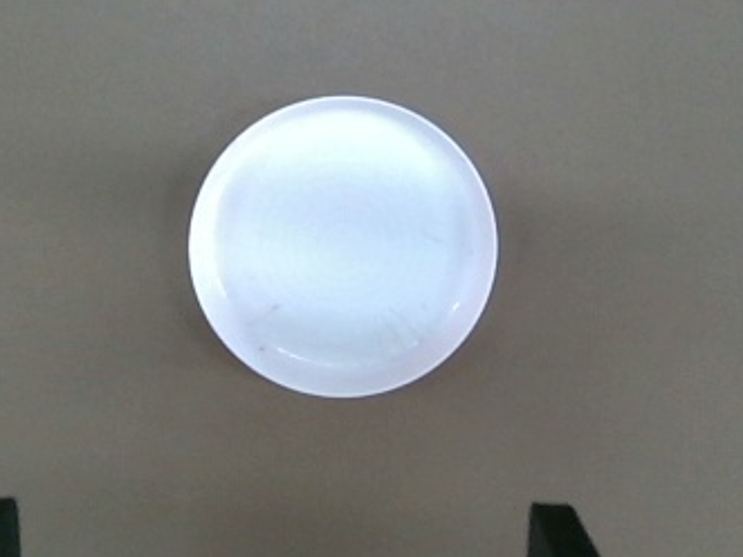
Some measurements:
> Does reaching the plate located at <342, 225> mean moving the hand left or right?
right
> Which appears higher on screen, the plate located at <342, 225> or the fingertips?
the plate located at <342, 225>
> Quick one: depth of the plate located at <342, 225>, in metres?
about 0.527 m
